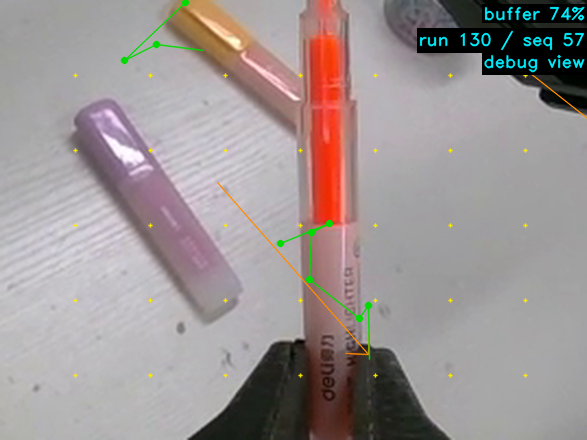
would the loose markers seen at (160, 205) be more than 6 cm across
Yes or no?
no
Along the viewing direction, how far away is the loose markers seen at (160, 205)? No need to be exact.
roughly 41 cm
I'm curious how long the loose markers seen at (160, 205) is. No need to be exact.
roughly 12 cm
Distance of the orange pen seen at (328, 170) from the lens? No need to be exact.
roughly 13 cm
